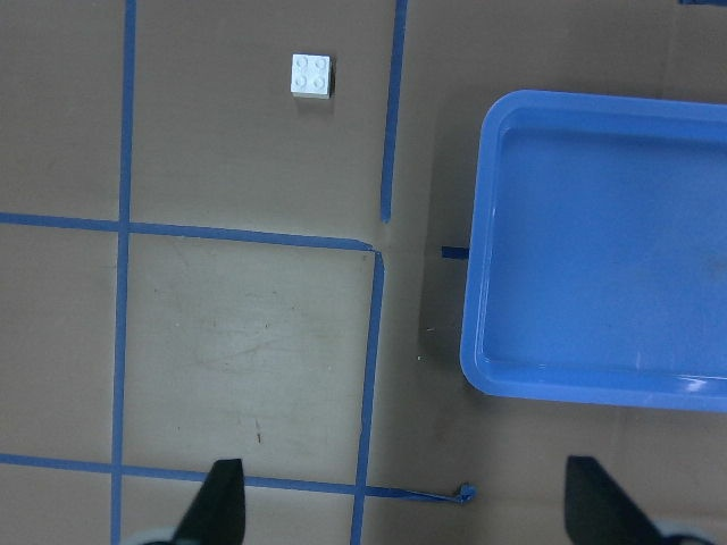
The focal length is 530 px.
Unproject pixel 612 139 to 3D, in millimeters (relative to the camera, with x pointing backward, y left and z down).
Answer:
(-469, -218, -119)

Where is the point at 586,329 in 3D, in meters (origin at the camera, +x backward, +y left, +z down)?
(-0.490, -0.203, 0.054)

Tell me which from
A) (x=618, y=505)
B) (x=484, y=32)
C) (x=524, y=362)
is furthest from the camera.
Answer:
(x=524, y=362)

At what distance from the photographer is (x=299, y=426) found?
51.0cm

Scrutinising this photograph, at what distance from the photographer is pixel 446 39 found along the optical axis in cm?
46.5

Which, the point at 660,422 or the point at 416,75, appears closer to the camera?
the point at 416,75

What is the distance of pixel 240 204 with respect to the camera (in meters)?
0.486

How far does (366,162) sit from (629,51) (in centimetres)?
25.2

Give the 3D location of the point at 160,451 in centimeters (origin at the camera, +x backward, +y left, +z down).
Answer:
(-51.6, 20.4, 17.7)

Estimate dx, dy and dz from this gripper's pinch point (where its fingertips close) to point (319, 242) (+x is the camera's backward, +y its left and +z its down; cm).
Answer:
(-32.8, 5.7, -8.6)

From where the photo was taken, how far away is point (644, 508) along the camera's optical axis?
51.0 cm

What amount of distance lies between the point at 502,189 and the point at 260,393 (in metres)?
0.298

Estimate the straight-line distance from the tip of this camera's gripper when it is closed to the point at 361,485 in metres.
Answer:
0.386

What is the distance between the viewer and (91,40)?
0.472m

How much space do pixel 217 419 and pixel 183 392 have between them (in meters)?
0.042

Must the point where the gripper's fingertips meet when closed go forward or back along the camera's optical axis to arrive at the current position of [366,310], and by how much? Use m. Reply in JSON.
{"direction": "forward", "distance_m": 0.334}

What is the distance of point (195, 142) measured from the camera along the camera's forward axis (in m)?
0.481

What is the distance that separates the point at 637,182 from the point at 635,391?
187mm

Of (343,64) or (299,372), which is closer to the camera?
(343,64)

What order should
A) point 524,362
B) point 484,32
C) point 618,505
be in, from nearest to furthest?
point 618,505 < point 484,32 < point 524,362

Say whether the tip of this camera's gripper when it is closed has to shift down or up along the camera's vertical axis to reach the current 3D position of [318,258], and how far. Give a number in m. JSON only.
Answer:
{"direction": "up", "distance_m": 0.071}

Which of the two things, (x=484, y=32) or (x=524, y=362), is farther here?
(x=524, y=362)

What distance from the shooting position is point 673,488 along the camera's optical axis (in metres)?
0.507

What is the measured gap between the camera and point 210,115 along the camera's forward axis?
1.568 ft

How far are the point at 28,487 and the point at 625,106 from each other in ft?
2.180

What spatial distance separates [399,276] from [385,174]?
95 millimetres

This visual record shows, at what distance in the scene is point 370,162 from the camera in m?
0.479
